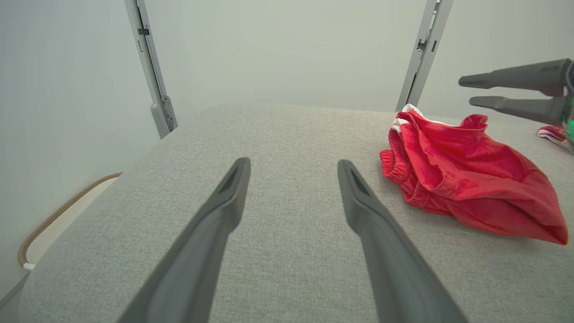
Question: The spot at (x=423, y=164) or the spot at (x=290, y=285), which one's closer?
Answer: the spot at (x=290, y=285)

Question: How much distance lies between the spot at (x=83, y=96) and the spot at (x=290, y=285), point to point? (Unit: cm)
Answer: 69.2 centimeters

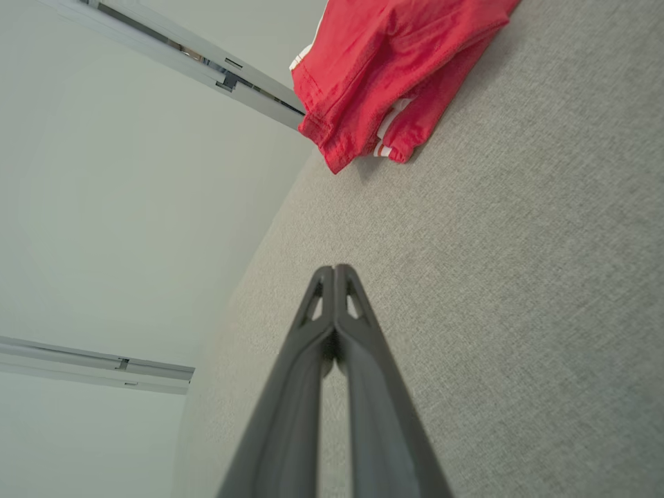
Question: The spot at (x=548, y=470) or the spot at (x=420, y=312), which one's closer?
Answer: the spot at (x=548, y=470)

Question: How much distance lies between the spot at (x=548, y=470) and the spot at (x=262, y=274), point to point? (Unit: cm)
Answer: 36.4 centimeters

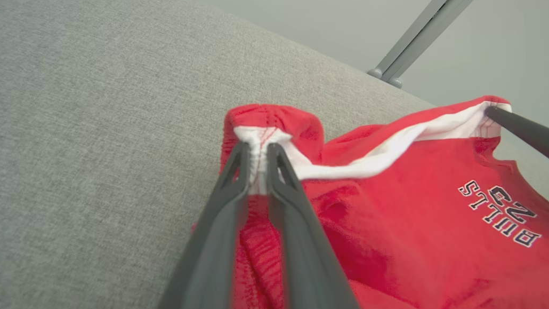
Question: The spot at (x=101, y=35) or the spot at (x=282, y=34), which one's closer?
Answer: the spot at (x=101, y=35)

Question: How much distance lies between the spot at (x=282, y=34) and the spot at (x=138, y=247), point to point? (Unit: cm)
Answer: 64.0 centimeters

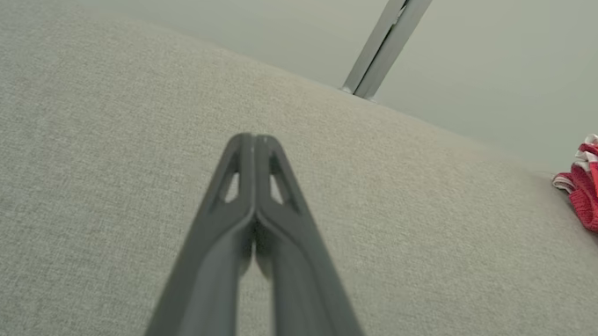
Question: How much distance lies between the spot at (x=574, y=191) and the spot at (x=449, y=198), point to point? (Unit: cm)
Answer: 23.4 centimeters

